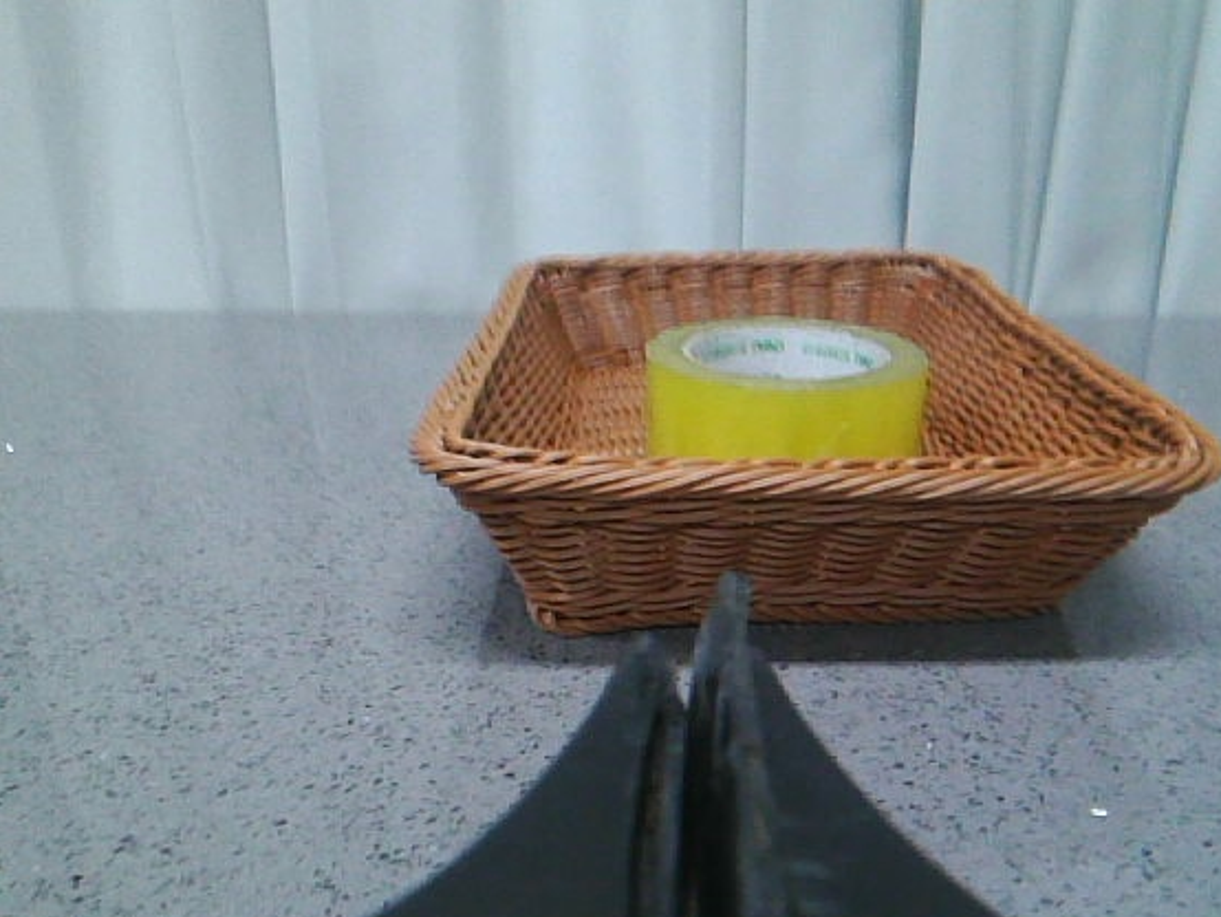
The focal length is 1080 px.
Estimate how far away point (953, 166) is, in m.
0.747
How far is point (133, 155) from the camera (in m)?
0.730
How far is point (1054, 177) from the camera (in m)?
0.760
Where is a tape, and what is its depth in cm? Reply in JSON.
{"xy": [796, 389], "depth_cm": 37.8}
